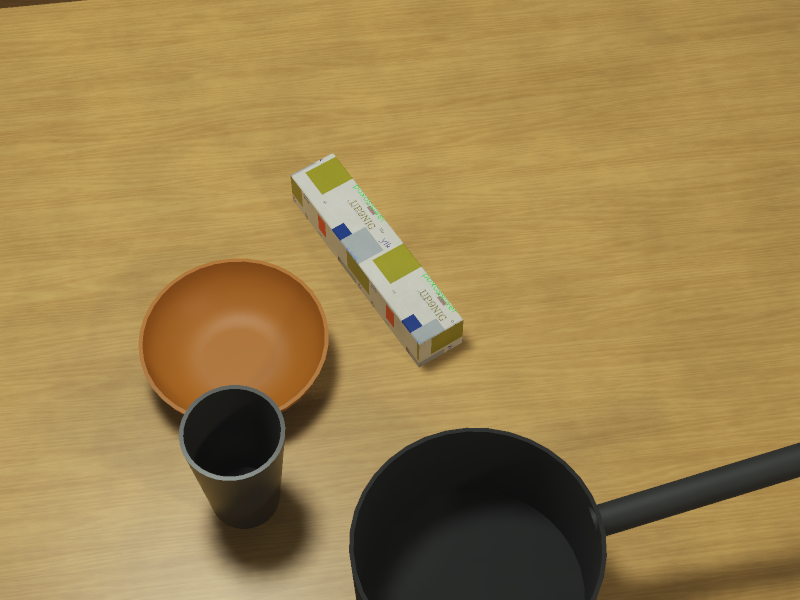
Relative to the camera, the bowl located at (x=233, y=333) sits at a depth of 1.24 metres.
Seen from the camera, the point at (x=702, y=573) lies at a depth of 1.14 metres.
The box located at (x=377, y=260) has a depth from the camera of 1.24 metres.
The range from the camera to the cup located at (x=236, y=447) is 1.16 metres.
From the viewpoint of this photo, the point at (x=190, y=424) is 1.10 metres away.
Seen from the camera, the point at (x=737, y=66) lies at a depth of 1.38 metres.
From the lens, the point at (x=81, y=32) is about 1.40 metres away.
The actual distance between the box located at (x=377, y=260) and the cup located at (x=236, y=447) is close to 0.19 metres.
